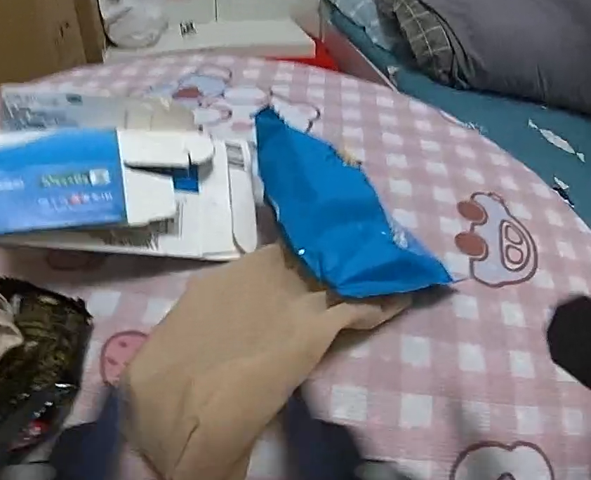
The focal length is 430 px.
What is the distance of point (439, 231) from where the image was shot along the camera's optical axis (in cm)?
19.9

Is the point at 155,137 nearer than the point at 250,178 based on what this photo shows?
Yes

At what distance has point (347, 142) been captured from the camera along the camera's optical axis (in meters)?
0.25

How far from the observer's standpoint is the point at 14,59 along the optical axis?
683 mm

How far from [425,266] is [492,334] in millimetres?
44

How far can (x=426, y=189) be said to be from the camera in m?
0.22

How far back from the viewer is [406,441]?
12.8 cm

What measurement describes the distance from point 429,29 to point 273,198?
991 mm

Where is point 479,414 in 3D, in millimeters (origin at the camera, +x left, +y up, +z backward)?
(-69, -59, -136)

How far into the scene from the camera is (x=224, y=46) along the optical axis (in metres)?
1.18

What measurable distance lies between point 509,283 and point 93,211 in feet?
0.58

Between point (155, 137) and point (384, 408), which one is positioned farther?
point (155, 137)

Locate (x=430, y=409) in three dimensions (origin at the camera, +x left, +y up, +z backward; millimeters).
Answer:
(-49, -56, -136)

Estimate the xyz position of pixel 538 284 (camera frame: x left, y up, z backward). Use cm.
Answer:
(-11.8, -1.8, -18.2)

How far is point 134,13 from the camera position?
1109 mm

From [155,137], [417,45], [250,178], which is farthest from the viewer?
[417,45]

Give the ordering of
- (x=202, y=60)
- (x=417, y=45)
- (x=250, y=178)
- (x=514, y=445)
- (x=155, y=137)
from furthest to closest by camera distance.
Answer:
(x=417, y=45), (x=202, y=60), (x=250, y=178), (x=155, y=137), (x=514, y=445)

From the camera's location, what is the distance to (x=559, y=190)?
75.8 cm

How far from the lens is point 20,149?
0.13 meters

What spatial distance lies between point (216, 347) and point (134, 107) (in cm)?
11.6

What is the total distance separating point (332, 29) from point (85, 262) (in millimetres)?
1434

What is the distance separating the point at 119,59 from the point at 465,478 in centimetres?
129.5

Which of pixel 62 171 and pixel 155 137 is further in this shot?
pixel 155 137
